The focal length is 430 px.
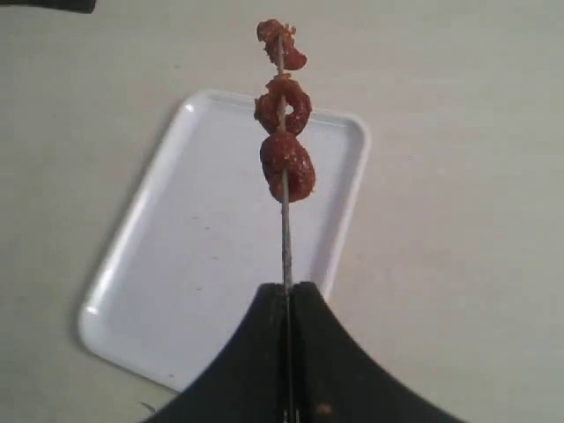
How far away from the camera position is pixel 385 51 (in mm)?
419

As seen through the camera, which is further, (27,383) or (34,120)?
(34,120)

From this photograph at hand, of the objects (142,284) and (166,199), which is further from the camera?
(166,199)

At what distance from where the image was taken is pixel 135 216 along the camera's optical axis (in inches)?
15.53

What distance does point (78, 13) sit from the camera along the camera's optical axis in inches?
21.71

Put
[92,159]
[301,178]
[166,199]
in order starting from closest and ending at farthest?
[301,178] < [166,199] < [92,159]

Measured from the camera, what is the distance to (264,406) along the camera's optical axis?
0.07 metres

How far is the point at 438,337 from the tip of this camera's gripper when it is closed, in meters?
0.22

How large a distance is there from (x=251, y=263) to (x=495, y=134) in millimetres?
225

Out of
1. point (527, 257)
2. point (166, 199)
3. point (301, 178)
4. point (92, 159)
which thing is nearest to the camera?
point (301, 178)

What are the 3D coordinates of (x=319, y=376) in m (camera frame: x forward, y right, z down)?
(0.073, 0.007, 0.031)

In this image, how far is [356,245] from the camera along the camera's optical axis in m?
0.34

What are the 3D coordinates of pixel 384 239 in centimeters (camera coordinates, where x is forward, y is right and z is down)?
(33.7, 8.1, 3.5)

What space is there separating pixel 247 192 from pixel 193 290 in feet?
0.31

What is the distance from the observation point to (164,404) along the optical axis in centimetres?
32.4

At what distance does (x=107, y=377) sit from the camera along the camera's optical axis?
1.126 ft

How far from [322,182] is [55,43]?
39.2cm

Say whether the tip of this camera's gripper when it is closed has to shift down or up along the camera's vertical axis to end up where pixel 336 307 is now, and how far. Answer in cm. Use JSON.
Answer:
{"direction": "down", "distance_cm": 5.0}

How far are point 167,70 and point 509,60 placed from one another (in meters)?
0.34

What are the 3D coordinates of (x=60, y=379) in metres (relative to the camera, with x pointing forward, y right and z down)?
(0.352, -0.177, 0.149)

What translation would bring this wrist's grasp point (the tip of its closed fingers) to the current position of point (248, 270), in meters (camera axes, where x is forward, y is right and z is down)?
(0.231, -0.027, 0.028)

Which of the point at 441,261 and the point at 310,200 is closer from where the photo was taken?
the point at 441,261

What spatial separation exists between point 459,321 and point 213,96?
29.7 centimetres

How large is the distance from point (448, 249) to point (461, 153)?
0.08 meters

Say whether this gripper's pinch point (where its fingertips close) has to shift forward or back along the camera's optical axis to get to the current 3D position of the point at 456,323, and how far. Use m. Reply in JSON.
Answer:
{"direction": "forward", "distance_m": 0.180}

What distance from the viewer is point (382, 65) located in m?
0.41

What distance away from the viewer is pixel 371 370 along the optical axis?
0.246 feet
